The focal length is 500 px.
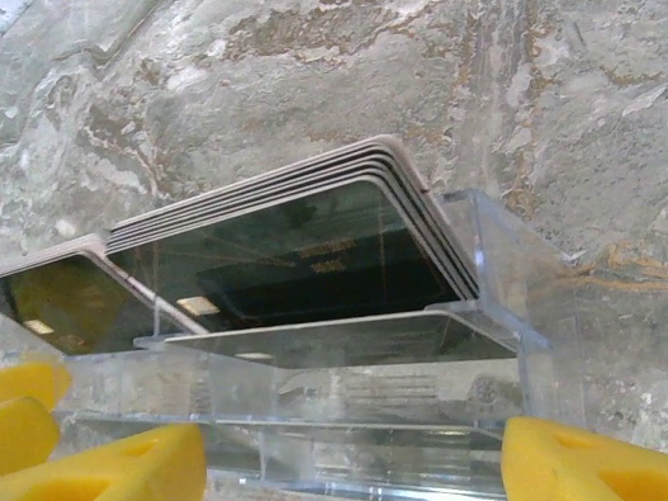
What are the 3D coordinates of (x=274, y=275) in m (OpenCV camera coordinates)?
(-0.015, 0.006, 0.123)

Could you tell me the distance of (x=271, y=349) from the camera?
0.518ft

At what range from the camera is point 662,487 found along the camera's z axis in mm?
69

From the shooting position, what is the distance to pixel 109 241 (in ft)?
0.438

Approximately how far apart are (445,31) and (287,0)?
106mm

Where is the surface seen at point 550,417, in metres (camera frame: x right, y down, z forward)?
(0.074, 0.057, 0.165)

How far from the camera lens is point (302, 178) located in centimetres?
9.9

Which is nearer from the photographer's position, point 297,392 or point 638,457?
point 638,457

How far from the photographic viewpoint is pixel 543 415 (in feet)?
0.535

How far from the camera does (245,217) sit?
0.357 feet

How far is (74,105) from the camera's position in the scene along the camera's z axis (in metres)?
0.405

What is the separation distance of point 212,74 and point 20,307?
18.6 cm

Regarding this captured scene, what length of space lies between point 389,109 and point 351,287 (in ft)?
0.431

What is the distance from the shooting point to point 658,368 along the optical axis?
15.2 cm

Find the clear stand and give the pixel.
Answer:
[498, 256]

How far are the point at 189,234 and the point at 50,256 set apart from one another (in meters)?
0.059

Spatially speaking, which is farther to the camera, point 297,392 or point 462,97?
point 297,392

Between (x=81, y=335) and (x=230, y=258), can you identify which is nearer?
(x=230, y=258)
